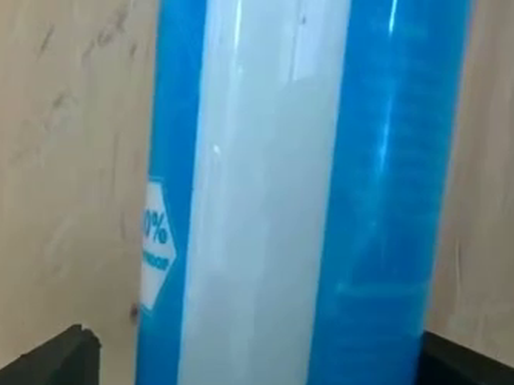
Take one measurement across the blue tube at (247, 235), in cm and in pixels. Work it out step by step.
Real span ≈ 4.4 cm
Edge pixels: (143, 228), (435, 249)
Span in pixels = √((435 - 143)² + (249 - 228)²) = 293 px
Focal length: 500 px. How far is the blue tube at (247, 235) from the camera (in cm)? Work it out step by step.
Distance from the camera = focal length × real span / span in pixels = 500 × 4.4 / 293 = 7.5 cm
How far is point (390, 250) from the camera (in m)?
0.070
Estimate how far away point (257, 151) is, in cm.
6.8
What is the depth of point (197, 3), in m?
0.068
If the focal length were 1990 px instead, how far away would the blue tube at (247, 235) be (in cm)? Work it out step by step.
Distance from the camera = focal length × real span / span in pixels = 1990 × 4.4 / 293 = 29.9 cm
